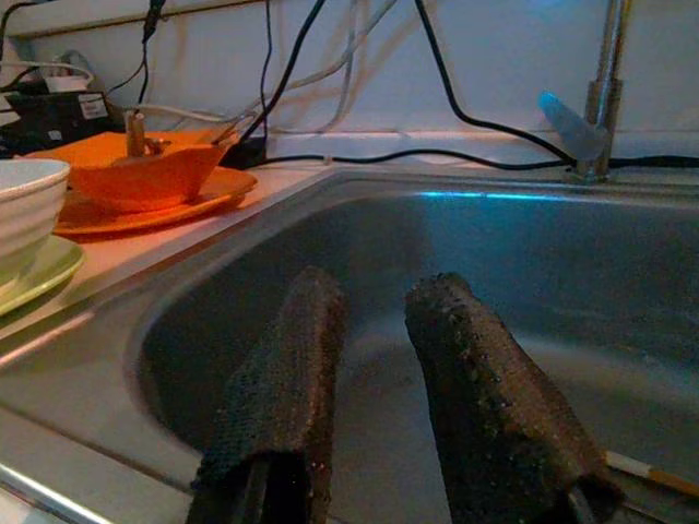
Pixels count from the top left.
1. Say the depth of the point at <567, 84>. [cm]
41.1 centimetres
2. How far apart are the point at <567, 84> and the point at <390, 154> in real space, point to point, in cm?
19.5 centimetres
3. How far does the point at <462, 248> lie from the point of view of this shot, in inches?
16.6 inches
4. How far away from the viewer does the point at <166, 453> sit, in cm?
14.5 centimetres
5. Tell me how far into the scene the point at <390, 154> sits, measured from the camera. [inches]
20.4 inches
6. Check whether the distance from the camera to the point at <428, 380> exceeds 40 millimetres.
yes
